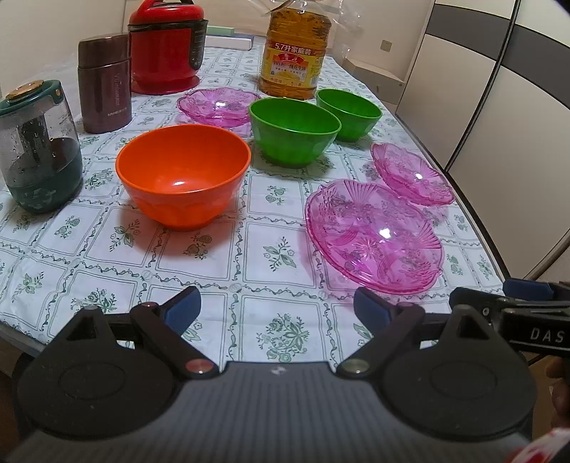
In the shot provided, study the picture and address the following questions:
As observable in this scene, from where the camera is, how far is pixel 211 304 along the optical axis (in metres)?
0.229

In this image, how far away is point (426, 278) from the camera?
0.855 feet

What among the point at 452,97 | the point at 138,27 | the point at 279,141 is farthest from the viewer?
the point at 452,97

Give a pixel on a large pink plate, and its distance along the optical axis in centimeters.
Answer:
(373, 235), 34.4 centimeters

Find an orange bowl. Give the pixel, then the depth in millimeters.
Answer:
(183, 174), 329 millimeters

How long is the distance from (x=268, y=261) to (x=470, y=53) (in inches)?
71.16

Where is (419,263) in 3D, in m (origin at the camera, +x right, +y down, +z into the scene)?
(0.178, 0.048, 0.300)

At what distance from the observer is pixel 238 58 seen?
2.983ft

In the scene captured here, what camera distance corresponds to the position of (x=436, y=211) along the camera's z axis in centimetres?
42.0

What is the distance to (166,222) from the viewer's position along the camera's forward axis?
0.256 m

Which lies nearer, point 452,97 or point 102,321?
point 102,321

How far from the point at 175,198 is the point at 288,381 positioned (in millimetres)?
198

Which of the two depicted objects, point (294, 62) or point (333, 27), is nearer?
point (294, 62)

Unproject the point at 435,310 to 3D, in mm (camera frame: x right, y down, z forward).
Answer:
(190, 102, 268)

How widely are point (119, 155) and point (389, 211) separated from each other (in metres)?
0.357

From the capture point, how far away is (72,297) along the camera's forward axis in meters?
0.192

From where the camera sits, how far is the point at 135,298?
0.213 m

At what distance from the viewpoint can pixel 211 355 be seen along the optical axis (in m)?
0.196

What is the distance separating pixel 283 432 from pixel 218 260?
0.236 meters
